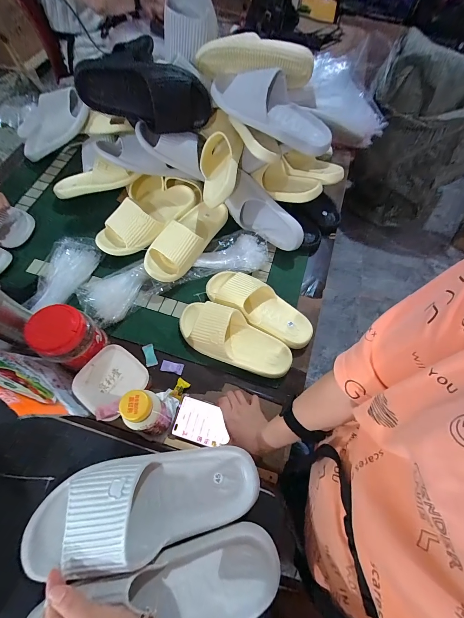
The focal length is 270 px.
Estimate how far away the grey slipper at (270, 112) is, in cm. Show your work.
Edges: (213, 81), (331, 143)
Actual size across the line of sight ≈ 28.2 cm
Size in pixels = √((331 − 213)² + (143 − 81)²) = 133 px
Distance = focal length × actual size ÷ size in pixels = 270 × 28.2 ÷ 133 = 57.2 cm
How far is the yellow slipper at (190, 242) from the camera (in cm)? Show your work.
Edges: (223, 203), (161, 282)
Actual size across the line of sight ≈ 23.5 cm
Size in pixels = √((223 − 161)² + (282 − 203)²) = 100 px
Distance = focal length × actual size ÷ size in pixels = 270 × 23.5 ÷ 100 = 63.5 cm
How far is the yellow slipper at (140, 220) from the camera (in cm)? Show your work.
Edges: (103, 251), (182, 183)
Actual size across the line of sight ≈ 25.5 cm
Size in pixels = √((182 − 103)² + (251 − 183)²) = 104 px
Distance = focal length × actual size ÷ size in pixels = 270 × 25.5 ÷ 104 = 66.2 cm
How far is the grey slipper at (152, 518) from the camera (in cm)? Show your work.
Edges: (23, 533), (258, 496)
Actual size across the line of sight ≈ 30.1 cm
Size in pixels = √((258 − 23)² + (533 − 496)²) = 238 px
Distance = focal length × actual size ÷ size in pixels = 270 × 30.1 ÷ 238 = 34.1 cm
